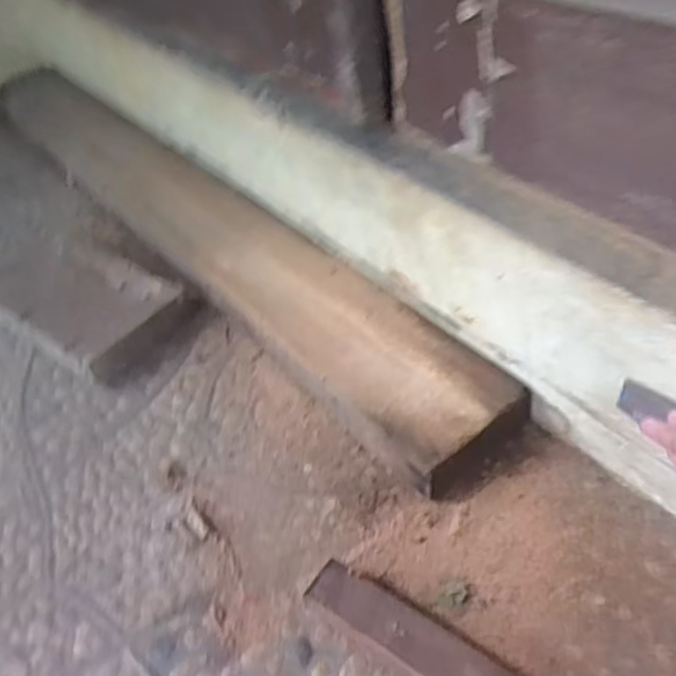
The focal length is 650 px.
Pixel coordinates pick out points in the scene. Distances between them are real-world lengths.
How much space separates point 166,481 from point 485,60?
0.349 meters

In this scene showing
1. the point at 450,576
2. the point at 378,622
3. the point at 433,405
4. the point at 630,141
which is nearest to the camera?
the point at 630,141

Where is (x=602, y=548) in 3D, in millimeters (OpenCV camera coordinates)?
(165, 132, 405)

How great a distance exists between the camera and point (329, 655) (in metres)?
0.378

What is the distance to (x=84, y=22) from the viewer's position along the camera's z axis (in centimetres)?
75.6

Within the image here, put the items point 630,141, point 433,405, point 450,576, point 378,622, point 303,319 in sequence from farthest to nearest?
point 303,319 → point 433,405 → point 450,576 → point 378,622 → point 630,141

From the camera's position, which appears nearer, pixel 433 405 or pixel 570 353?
pixel 570 353

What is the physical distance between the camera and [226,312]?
58.0cm

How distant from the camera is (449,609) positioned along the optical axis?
15.26 inches

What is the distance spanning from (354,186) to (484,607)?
29.2 cm

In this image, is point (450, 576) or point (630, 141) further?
point (450, 576)

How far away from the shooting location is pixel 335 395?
474mm

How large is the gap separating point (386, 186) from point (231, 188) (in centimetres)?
28.6

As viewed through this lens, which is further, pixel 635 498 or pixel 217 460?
pixel 217 460

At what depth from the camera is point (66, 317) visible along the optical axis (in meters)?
0.578

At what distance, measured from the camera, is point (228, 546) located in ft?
1.432

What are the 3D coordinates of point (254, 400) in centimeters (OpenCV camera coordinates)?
(-6.6, 5.0, 52.4)

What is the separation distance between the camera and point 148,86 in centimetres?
70.3

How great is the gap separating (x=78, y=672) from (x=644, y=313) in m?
0.373

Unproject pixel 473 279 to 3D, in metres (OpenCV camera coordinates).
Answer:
(0.088, -0.038, 0.423)

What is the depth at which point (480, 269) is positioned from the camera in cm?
40.8

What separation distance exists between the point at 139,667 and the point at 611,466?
321 millimetres

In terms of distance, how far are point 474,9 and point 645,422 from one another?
0.784 ft
